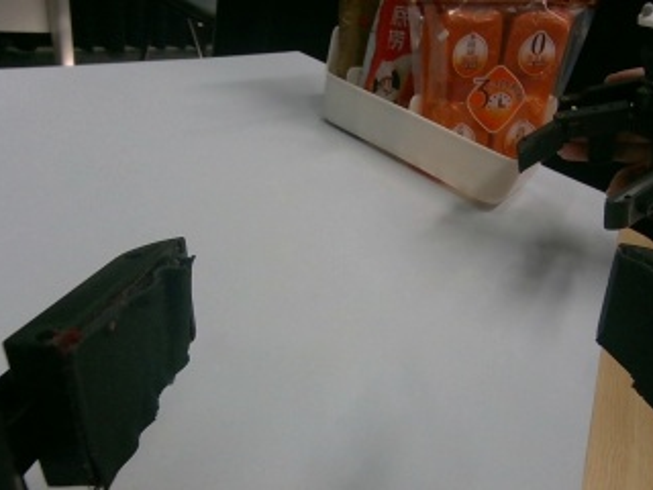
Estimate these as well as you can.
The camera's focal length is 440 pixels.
I'd like to know which is nearer the camera: pixel (x=217, y=378) or the tray at (x=413, y=127). Answer: pixel (x=217, y=378)
Which one's further back, pixel (x=607, y=174) or pixel (x=337, y=92)? Answer: pixel (x=607, y=174)
Depth estimate for pixel (x=86, y=180), please. Answer: 28.6 cm
Pixel (x=470, y=72) closer than pixel (x=464, y=337)? Answer yes or no. Answer: no
Estimate the distance between the camera and pixel (x=468, y=117). Answer: 38.8 cm
